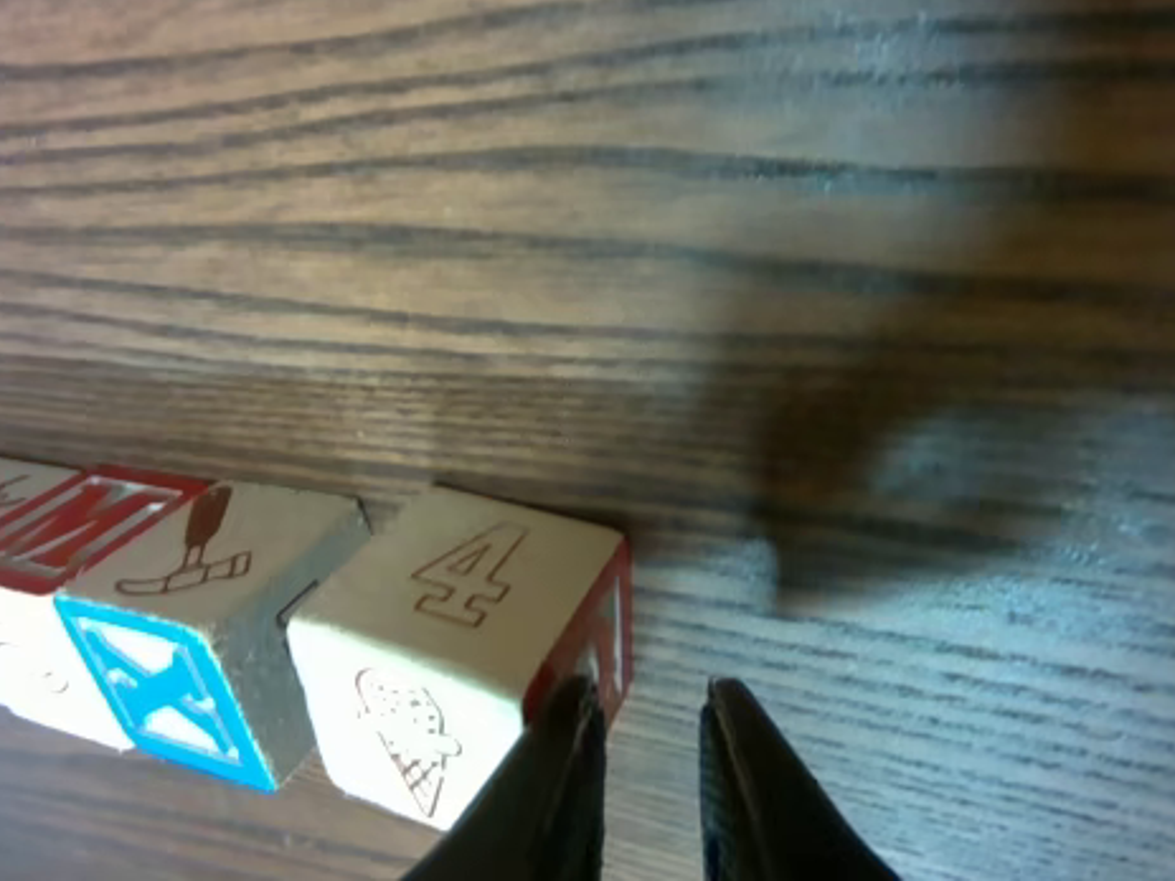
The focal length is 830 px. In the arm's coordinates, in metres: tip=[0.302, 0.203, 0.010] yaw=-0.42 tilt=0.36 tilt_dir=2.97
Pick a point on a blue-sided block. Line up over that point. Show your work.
Blue-sided block: at (150, 656)
Spot straight below the gripper: (694, 617)
Gap right in the picture ≈ -0.065 m
Gap up in the picture ≈ -0.003 m
Picture right, in the arm's axes = (cos(yaw), sin(yaw)) = (cos(-0.42), sin(-0.42)) = (0.913, -0.408)
Picture up, in the arm's axes = (-sin(yaw), cos(yaw)) = (0.408, 0.913)
Move = gap right * picture right + gap up * picture up = -0.065 * (0.913, -0.408) + (-0.003) * (0.408, 0.913) = (-0.061, 0.024) m
New position = tip + move = (0.302, 0.203) + (-0.061, 0.024) = (0.241, 0.227) m
Length of the move = sqrt((-0.061)^2 + 0.024^2) = 0.066 m
Lined up already (within 0.02 m)? 0.066 >= 0.02, so no
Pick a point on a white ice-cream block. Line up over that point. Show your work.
White ice-cream block: at (478, 605)
Spot straight below the gripper: (694, 617)
Gap right in the picture ≈ -0.020 m
Gap up in the picture ≈ 0.011 m
Picture right, in the arm's axes = (cos(yaw), sin(yaw)) = (cos(-0.42), sin(-0.42)) = (0.913, -0.408)
Picture up, in the arm's axes = (-sin(yaw), cos(yaw)) = (0.408, 0.913)
Move = gap right * picture right + gap up * picture up = -0.020 * (0.913, -0.408) + 0.011 * (0.408, 0.913) = (-0.014, 0.018) m
New position = tip + move = (0.302, 0.203) + (-0.014, 0.018) = (0.288, 0.221) m
Length of the move = sqrt((-0.014)^2 + 0.018^2) = 0.023 m
Lined up already (within 0.02 m)? 0.023 >= 0.02, so no
